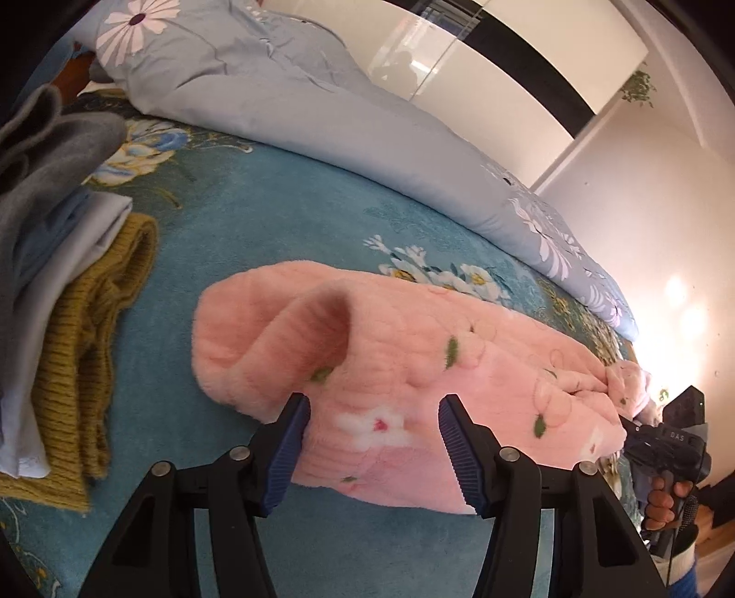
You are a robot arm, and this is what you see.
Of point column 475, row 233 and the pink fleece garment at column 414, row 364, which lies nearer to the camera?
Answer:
The pink fleece garment at column 414, row 364
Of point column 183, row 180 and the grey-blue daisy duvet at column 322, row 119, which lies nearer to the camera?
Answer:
Point column 183, row 180
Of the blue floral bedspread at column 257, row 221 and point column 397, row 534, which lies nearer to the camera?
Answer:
Point column 397, row 534
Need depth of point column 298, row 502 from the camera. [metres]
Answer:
Around 0.130 metres
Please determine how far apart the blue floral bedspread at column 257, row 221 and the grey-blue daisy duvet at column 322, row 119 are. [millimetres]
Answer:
Around 237 millimetres
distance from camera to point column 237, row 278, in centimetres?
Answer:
Around 15.7 centimetres
